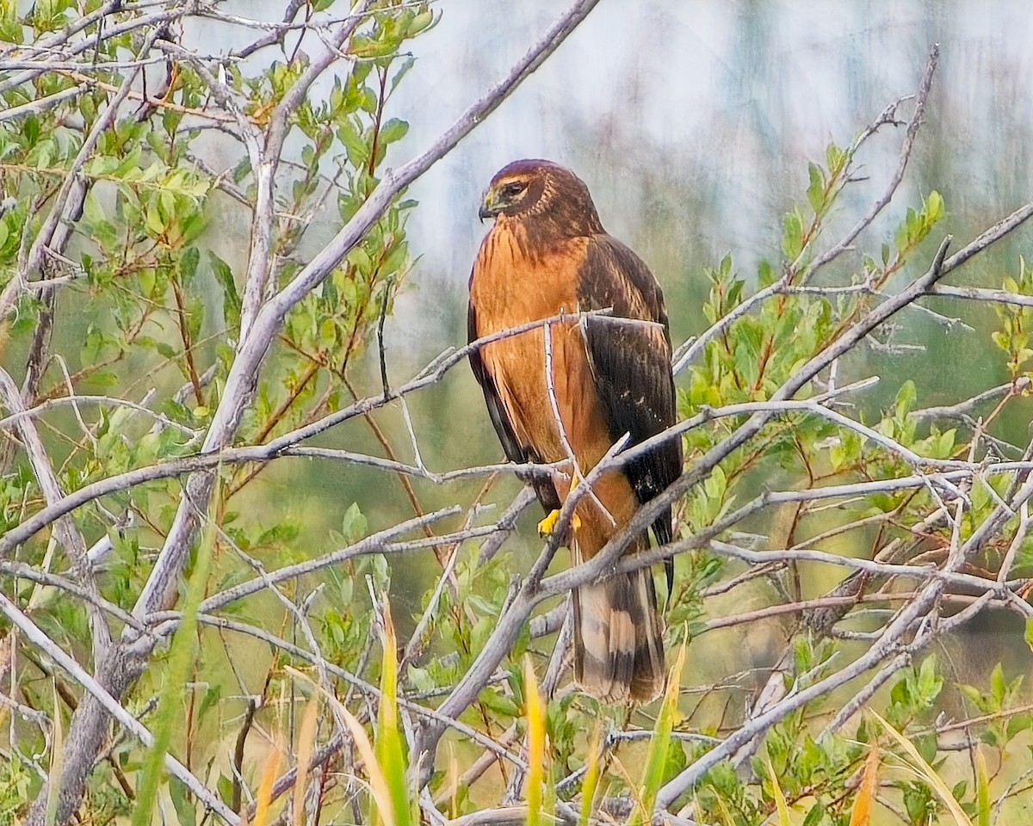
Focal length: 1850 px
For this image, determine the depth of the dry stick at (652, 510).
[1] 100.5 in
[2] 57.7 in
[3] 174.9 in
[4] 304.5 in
[2] 57.7 in
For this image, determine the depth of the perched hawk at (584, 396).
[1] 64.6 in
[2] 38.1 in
[1] 64.6 in
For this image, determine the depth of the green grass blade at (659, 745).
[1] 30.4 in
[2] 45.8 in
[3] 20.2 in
[2] 45.8 in
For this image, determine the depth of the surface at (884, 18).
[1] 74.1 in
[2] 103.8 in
[1] 74.1 in
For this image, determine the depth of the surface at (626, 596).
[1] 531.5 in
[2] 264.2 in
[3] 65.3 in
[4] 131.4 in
[3] 65.3 in
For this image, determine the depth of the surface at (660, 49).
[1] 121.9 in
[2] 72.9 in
[2] 72.9 in
